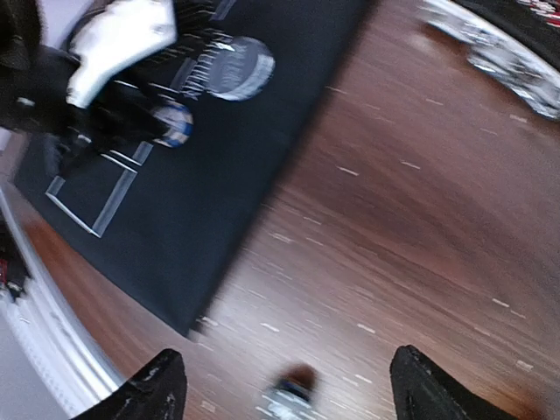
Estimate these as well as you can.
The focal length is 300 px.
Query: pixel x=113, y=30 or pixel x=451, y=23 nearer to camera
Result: pixel x=113, y=30
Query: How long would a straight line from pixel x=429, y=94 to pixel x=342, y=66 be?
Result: ~7.5 cm
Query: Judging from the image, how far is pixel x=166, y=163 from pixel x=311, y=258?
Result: ~14.7 cm
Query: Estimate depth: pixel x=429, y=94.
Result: ~20.7 cm
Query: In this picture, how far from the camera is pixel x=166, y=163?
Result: ~24.5 cm
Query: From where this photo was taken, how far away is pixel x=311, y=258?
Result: ~21.3 cm
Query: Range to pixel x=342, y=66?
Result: ~22.4 cm
